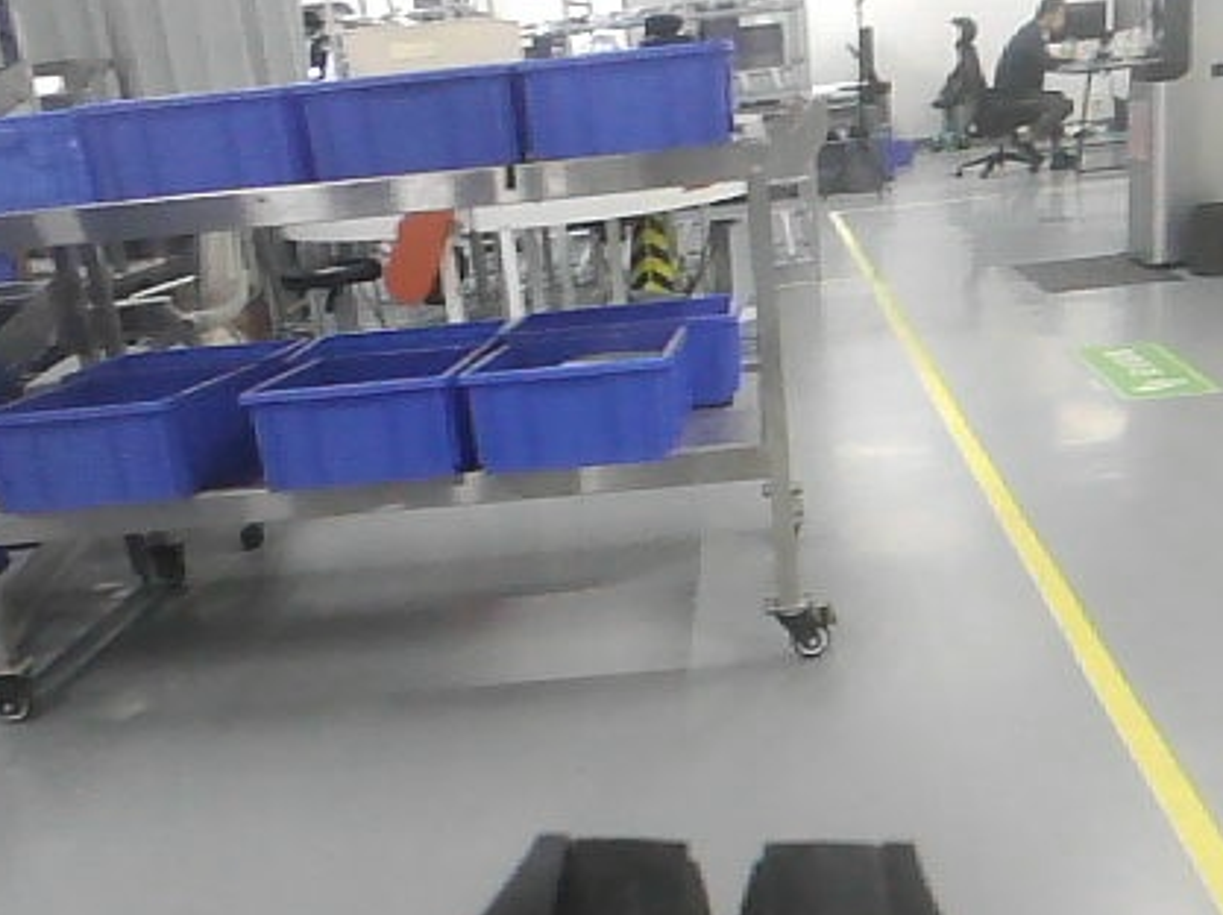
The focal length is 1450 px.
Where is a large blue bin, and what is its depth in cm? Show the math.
Position in the image: (655, 98)
Edge pixels: (523, 111), (733, 91)
Apparent span = sqrt((733 - 523)^2 + (111 - 91)^2) = 211 px
Physical span ≈ 34.0 cm
Distance = focal length * physical span / apparent span = 1450 * 34.0 / 211 = 233.6 cm
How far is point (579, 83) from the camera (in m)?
2.344
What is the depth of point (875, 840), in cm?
191.6
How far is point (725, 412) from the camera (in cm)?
265.6
